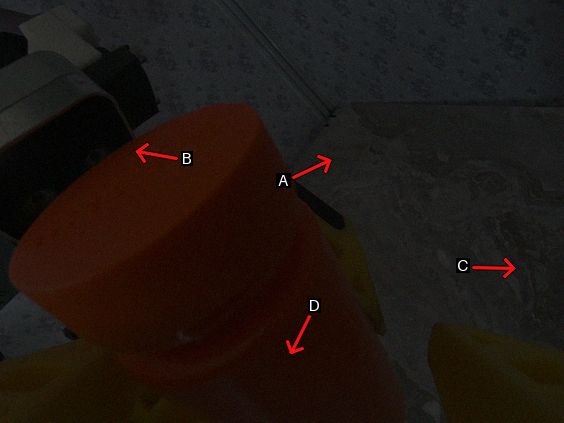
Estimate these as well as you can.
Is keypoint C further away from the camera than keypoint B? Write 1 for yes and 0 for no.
1

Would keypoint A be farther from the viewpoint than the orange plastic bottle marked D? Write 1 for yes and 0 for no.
1

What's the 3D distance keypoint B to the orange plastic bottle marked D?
4.6 cm

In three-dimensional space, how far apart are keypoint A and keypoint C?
43.1 cm

